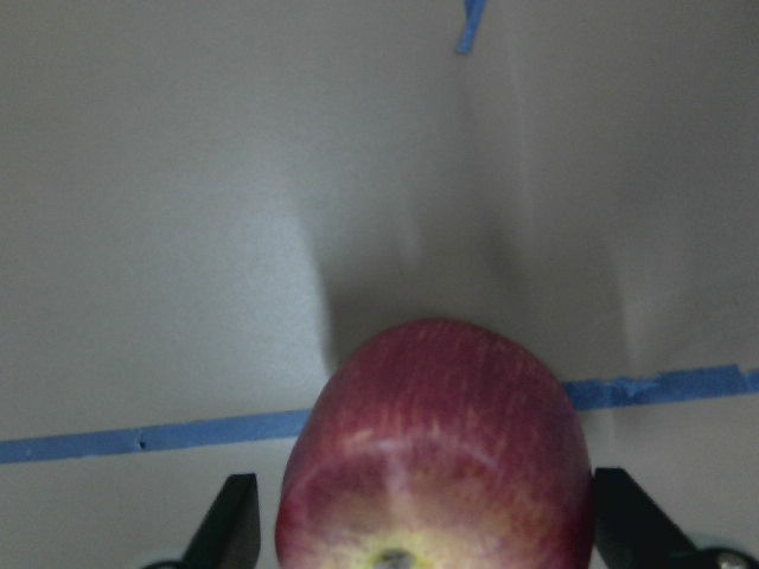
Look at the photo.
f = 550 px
tool tip to the apple: 58 mm
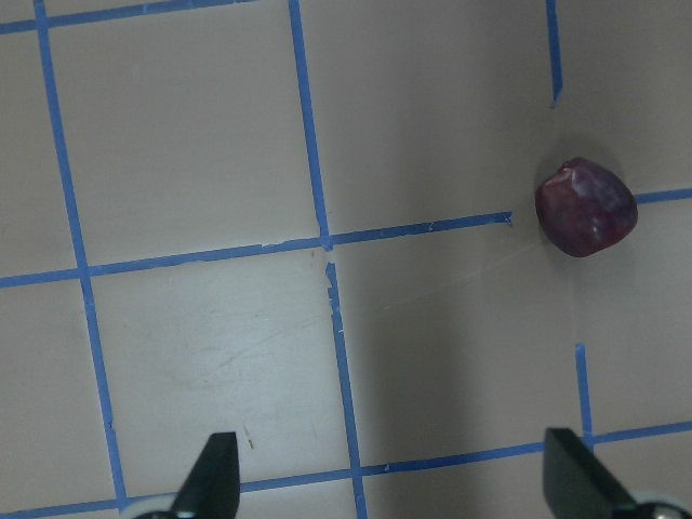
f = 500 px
tool tip to the dark maroon apple: 356 mm
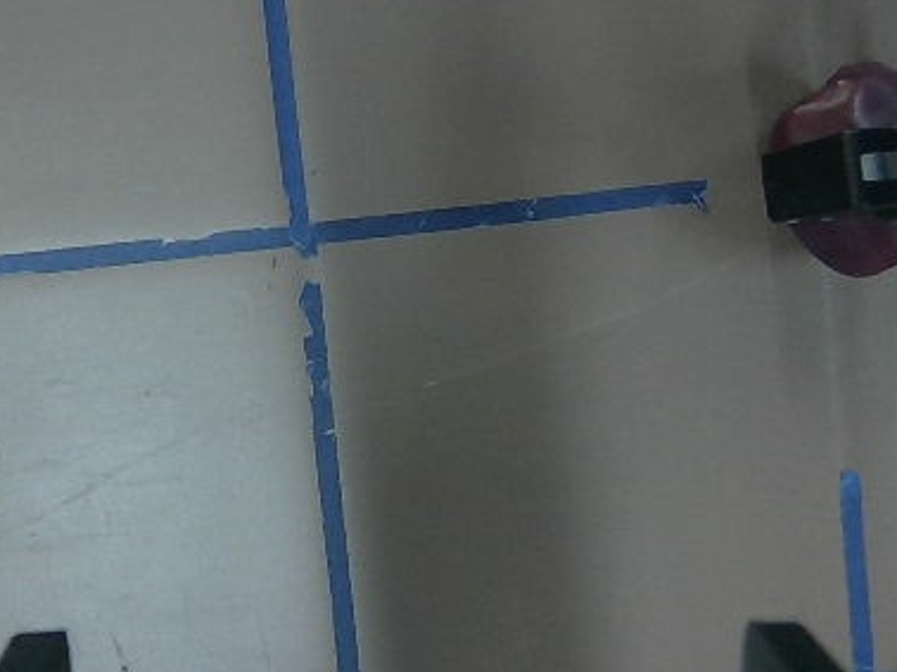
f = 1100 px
tool tip to the dark maroon apple: 377 mm
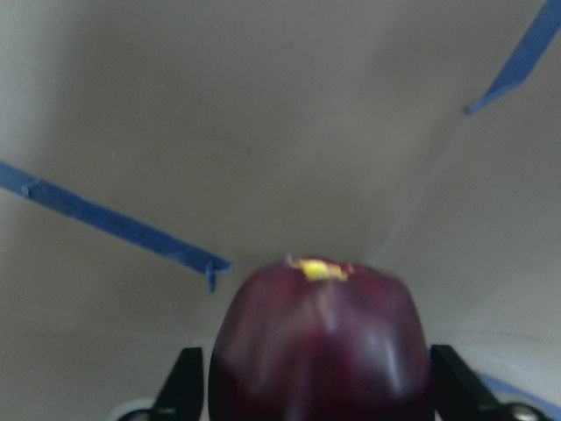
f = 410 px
tool tip to the dark maroon apple: 19 mm
